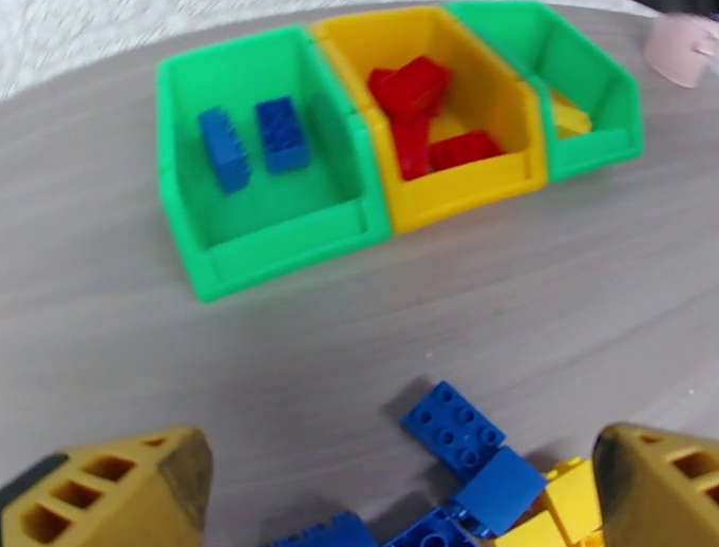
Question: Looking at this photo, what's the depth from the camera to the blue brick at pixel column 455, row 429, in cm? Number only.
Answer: 21.5

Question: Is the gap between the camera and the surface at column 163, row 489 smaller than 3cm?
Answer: no

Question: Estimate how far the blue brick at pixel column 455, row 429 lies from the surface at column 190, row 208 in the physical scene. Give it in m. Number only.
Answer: 0.192

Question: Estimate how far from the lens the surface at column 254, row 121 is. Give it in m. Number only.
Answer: 0.346

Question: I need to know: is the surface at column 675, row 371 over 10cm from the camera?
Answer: yes

